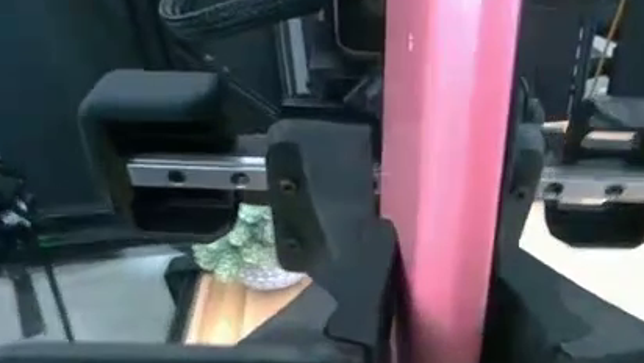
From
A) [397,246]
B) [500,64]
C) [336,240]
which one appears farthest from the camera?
[336,240]

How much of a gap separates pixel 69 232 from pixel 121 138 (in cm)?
52.9

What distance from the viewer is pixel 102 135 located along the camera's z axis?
0.516 ft

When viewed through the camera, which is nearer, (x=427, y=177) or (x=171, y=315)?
(x=427, y=177)

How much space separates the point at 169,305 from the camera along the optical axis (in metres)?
0.542

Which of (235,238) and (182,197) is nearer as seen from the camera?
(182,197)

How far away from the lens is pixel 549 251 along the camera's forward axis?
523 millimetres

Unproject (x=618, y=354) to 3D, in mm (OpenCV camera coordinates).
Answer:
(29, 17, 47)

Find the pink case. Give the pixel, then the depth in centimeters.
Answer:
(450, 224), 7.0 centimeters

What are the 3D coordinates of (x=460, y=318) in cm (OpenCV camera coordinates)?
(2.0, 2.0, 7.3)

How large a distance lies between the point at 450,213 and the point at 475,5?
0.092 ft

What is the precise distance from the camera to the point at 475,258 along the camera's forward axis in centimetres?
7.1

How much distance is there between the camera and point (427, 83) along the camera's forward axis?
2.64 inches

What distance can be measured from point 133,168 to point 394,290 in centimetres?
10.6

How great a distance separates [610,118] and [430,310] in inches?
4.28

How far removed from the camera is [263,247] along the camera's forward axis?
1.574 feet

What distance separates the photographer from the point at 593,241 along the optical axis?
164 mm

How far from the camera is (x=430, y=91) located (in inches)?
2.62
